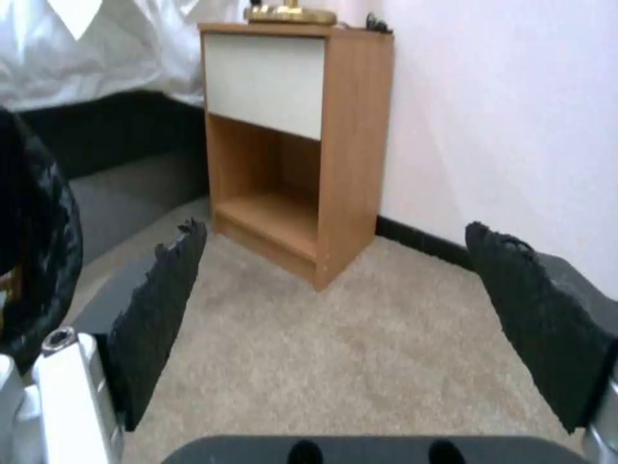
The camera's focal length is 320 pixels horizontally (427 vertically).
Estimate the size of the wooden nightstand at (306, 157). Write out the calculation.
True size ≈ 49.9 cm
Opposite edges: (207, 155), (383, 159)
Size in the image = sqrt((383 - 207)^2 + (159 - 155)^2) = 176 px
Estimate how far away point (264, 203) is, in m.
0.975
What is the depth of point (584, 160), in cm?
67.3
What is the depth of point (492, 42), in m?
0.722
